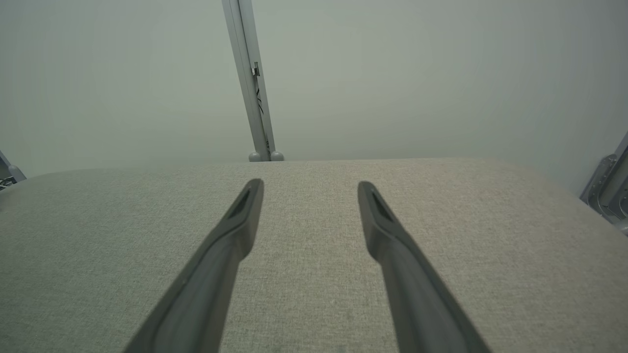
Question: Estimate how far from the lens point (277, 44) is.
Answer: 57.5 cm

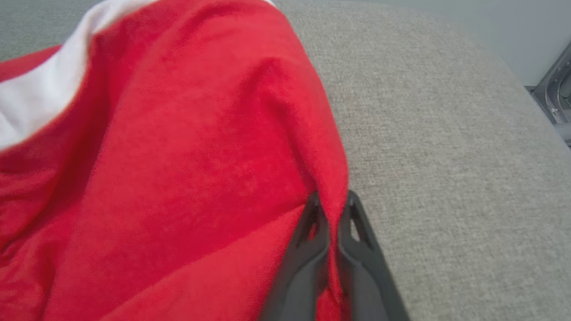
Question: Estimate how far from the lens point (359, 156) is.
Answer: 15.9 cm

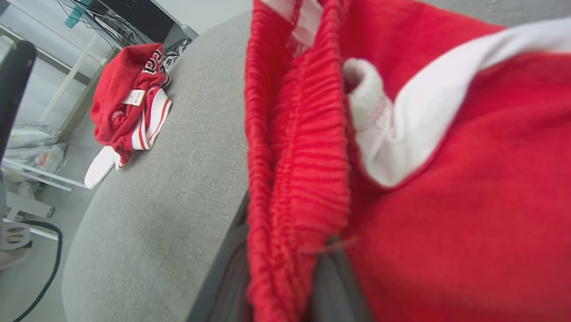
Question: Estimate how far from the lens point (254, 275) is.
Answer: 6.8 cm

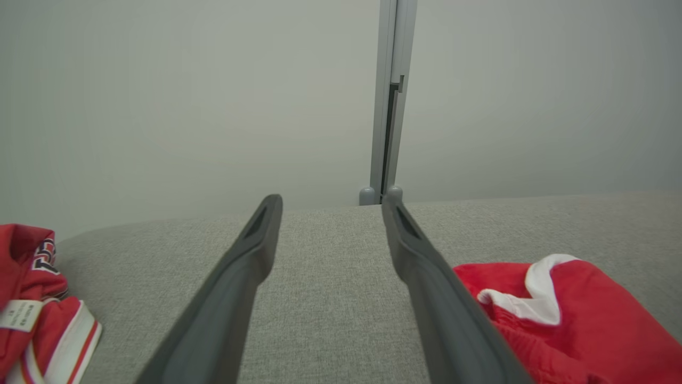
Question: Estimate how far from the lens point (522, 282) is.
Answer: 19.0 cm

